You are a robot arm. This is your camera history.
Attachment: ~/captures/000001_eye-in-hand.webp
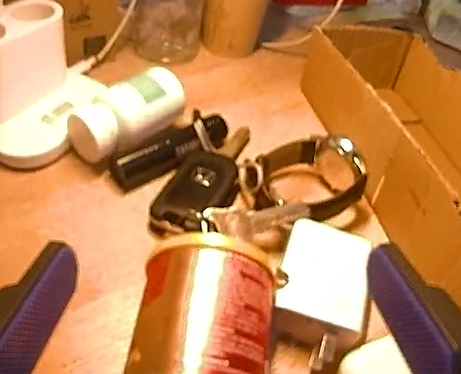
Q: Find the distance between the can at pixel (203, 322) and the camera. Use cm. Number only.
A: 12.5
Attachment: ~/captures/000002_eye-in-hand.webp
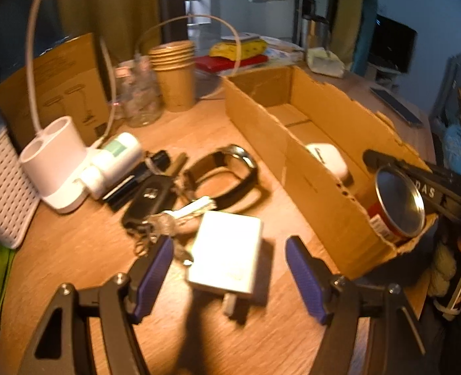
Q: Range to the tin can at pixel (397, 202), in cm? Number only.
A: 9.7
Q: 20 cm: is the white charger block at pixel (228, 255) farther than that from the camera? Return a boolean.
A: false
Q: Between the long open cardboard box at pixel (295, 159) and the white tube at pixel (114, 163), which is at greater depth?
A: white tube
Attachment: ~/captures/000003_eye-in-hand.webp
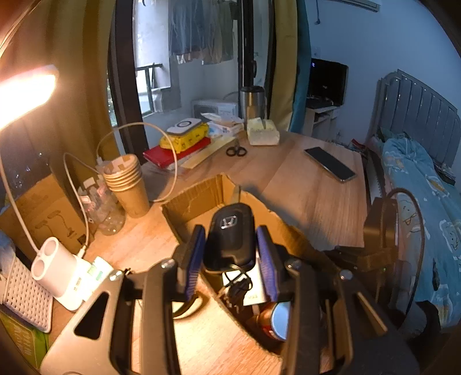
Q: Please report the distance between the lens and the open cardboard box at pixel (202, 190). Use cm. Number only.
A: 30.1
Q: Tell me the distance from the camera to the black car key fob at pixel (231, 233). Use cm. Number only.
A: 11.7
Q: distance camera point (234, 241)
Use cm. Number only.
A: 11.1
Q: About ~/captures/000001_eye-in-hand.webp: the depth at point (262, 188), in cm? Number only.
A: 22.5
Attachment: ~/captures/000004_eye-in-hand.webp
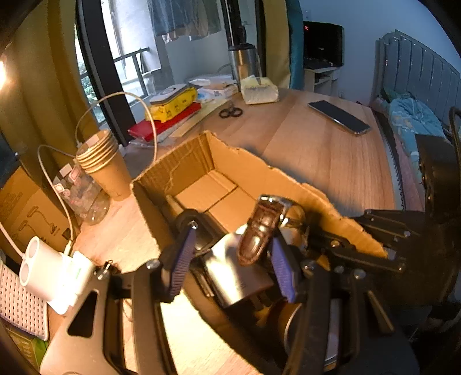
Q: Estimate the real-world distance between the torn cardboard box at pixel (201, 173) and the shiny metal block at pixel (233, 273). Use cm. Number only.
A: 16.7
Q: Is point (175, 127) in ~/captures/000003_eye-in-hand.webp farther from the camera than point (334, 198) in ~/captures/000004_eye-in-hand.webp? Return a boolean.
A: true
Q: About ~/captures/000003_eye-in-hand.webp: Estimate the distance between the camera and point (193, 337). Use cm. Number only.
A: 16.0
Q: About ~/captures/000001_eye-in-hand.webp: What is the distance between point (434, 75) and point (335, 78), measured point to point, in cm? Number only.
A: 12.0
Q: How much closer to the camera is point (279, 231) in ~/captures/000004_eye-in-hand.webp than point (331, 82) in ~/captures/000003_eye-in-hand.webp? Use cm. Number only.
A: 122.4
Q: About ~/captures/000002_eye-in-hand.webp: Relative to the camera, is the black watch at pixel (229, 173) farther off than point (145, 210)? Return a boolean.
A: true
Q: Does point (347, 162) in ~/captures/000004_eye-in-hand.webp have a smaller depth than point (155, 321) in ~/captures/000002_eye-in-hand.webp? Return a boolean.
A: false
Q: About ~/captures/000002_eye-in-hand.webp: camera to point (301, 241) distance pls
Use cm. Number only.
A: 10.4
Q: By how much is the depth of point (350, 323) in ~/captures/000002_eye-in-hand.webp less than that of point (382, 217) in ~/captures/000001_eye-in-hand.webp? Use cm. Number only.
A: 19.7
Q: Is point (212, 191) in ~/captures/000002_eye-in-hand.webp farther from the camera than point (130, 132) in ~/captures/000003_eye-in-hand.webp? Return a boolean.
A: false
